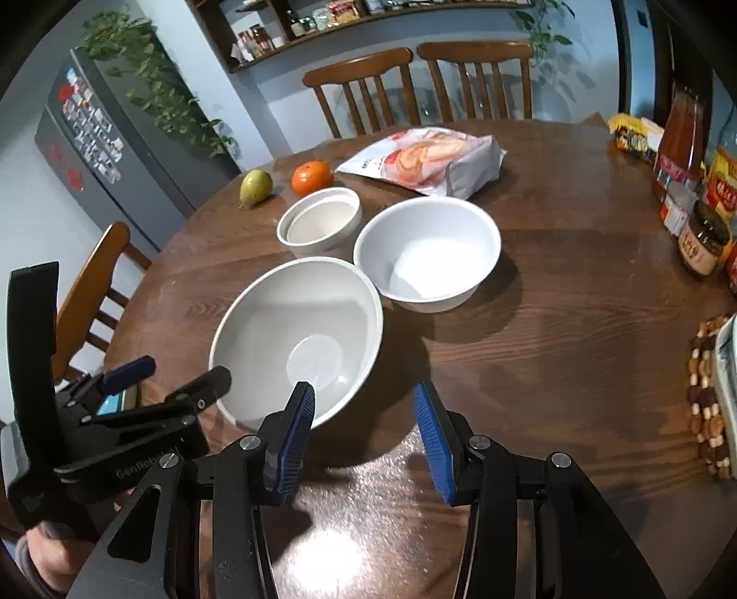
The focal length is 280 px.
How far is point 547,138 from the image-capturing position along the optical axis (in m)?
0.336

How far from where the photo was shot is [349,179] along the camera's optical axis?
15.72 inches

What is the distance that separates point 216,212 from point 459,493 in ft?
2.043

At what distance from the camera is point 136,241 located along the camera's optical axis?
3.975 ft

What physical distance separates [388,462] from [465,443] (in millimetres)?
119

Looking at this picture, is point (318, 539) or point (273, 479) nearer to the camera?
point (273, 479)

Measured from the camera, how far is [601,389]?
0.152 metres

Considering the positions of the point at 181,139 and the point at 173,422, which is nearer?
the point at 173,422

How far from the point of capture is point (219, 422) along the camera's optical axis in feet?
0.779

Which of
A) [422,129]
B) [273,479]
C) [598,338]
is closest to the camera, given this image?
[273,479]

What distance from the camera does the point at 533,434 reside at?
15.7 centimetres

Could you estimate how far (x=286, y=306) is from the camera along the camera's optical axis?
24.3 centimetres

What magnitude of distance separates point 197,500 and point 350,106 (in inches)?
48.76

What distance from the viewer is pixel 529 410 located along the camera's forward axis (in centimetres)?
16.6

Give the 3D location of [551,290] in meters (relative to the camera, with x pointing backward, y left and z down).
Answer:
(-0.208, -0.160, -0.021)

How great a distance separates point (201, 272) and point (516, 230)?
440 millimetres

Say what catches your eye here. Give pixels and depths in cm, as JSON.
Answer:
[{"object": "straight-sided white pot", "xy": [320, 221], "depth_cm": 28.6}, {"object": "smaller white bowl", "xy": [429, 251], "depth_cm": 26.0}, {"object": "large grey-white bowl", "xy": [300, 337], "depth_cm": 24.7}]

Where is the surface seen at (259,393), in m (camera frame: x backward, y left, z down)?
(-0.212, 0.085, 0.063)
